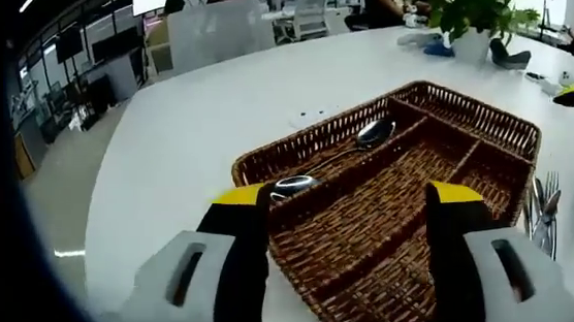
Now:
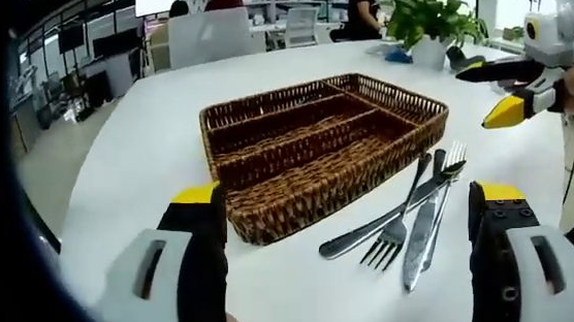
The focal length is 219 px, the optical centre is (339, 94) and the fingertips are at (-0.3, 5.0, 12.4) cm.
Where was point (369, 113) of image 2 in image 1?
[473, 147]
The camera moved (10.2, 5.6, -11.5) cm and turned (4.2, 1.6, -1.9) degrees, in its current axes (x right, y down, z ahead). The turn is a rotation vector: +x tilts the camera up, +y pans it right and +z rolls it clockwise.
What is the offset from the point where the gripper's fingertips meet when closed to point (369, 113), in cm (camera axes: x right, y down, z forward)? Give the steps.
Match in image 1: (473, 147)
Lens distortion: too large to triangulate
Depth by eye ≈ 32.5 cm
Right of the camera = (x - centre x) × depth / focal length = (369 - 339) × 32.5 / 219 = 4.5 cm
Down from the camera = (y - centre y) × depth / focal length = (113 - 94) × 32.5 / 219 = 2.8 cm
From the fingertips = (right, down, depth) - fingertips = (4.5, 2.8, 32.5) - (-0.3, 5.0, 12.4) = (4.8, -2.2, 20.1) cm
Between the fingers? no
